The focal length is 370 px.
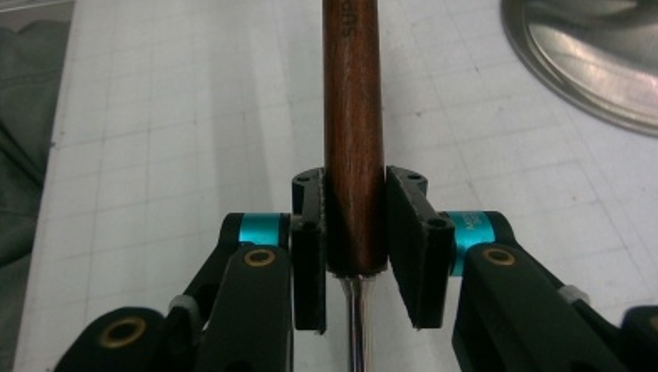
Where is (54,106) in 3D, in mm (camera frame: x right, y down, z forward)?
(-211, -61, 272)

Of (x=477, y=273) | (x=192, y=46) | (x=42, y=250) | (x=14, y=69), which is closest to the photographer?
(x=477, y=273)

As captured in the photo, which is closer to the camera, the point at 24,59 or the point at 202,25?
the point at 202,25

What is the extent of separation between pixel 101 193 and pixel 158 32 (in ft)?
0.332

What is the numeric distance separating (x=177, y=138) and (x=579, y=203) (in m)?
0.182

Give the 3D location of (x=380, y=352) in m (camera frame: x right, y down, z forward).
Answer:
(0.018, 0.061, 0.133)

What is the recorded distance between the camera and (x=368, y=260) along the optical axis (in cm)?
9.4

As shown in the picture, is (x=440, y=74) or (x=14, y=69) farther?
(x=14, y=69)

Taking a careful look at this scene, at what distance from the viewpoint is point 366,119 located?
0.094 meters

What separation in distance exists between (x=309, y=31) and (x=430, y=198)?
4.50 inches

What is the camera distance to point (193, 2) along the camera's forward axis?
0.215m

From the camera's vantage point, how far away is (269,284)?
6.0 centimetres

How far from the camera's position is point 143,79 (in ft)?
0.630

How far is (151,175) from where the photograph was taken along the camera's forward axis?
168 millimetres

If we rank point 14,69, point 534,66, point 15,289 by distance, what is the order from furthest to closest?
point 14,69 → point 15,289 → point 534,66

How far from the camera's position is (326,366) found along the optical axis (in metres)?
0.132

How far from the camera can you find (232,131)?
0.176m

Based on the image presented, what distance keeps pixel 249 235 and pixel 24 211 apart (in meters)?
0.263

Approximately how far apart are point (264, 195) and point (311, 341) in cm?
6.3

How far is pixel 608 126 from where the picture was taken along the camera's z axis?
16.7 cm

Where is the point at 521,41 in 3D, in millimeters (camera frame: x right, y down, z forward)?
(97, -74, 186)

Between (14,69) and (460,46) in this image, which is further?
(14,69)

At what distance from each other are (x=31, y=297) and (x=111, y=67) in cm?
12.3
